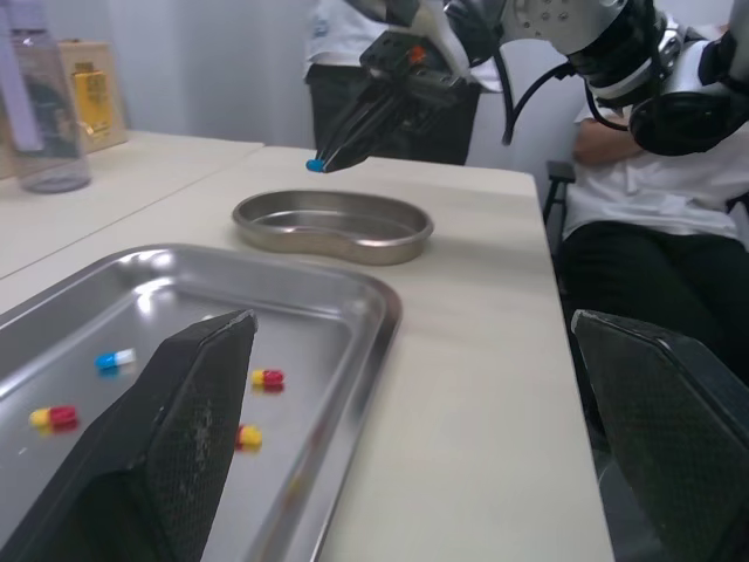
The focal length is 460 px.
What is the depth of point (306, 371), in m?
0.253
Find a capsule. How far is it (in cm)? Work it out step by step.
Location: (61, 416)
Edge pixels: (29, 417), (76, 417)
Size in pixels = 76 - 29 = 47 px
True size ≈ 2.1 cm
Depth = focal length × true size / size in pixels = 460 × 2.1 / 47 = 20.6 cm
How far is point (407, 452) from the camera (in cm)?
20.7
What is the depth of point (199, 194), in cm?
48.6
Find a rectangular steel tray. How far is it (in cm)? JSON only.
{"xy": [325, 321], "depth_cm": 29.8}
